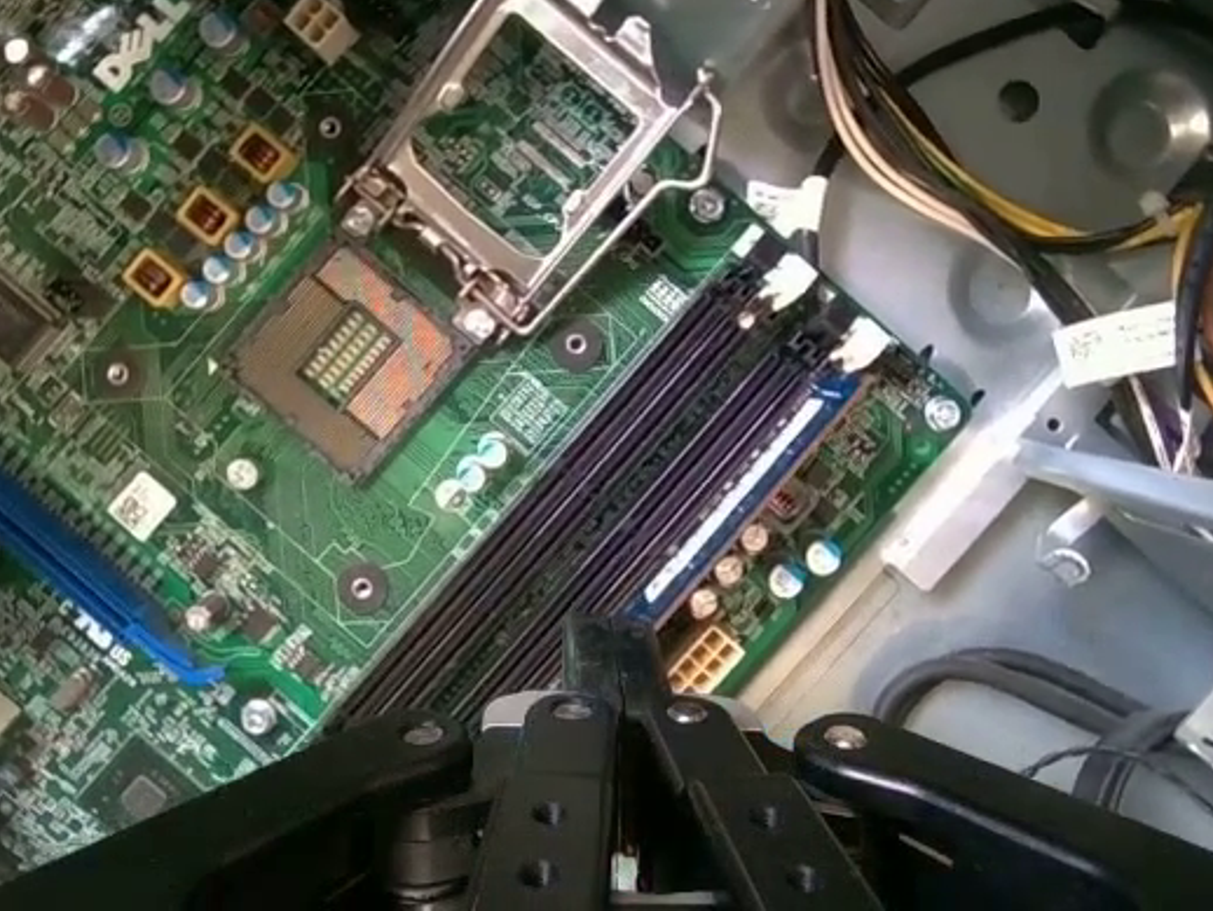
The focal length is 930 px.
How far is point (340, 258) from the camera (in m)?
0.210
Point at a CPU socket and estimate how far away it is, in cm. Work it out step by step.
Position in the image: (345, 352)
Opposite edges: (281, 298), (415, 419)
Apparent size = √((415 − 281)² + (419 − 298)²) = 181 px
Real size ≈ 4.1 cm
Distance from the camera = focal length × real size ÷ apparent size = 930 × 4.1 ÷ 181 = 21.1 cm
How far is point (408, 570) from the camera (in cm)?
21.4
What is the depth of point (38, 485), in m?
0.214
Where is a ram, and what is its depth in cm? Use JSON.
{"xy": [755, 490], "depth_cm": 18.5}
